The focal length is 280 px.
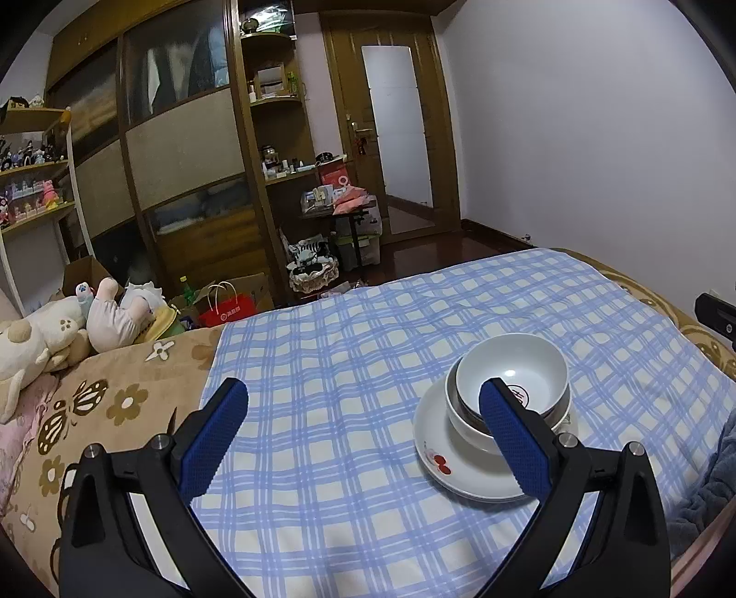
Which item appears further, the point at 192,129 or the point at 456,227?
the point at 456,227

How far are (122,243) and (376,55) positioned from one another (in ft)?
7.226

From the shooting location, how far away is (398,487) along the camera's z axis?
24.5cm

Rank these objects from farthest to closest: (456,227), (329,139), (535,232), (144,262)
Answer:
(456,227), (329,139), (535,232), (144,262)

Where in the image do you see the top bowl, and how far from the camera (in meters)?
(511, 373), 0.278 meters

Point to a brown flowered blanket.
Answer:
(115, 405)

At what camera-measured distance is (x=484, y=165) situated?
1.836 metres

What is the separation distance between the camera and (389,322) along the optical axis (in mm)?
508

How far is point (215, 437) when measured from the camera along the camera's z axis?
0.076 metres

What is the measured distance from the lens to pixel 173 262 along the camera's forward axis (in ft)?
4.454

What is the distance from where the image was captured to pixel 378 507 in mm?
229

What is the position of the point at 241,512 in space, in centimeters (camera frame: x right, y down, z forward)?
(-13.3, 23.1, 22.3)

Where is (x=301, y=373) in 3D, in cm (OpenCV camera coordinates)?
(-9.9, 11.7, 43.2)

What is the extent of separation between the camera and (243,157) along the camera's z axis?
1190 mm

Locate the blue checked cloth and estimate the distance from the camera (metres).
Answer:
(322, 368), 0.436 metres

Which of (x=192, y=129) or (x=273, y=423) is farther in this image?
(x=192, y=129)

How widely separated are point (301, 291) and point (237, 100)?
106.9 cm

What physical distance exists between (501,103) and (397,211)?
1.185 metres

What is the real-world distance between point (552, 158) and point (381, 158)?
1245 mm

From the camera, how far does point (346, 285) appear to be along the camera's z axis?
4.640 ft
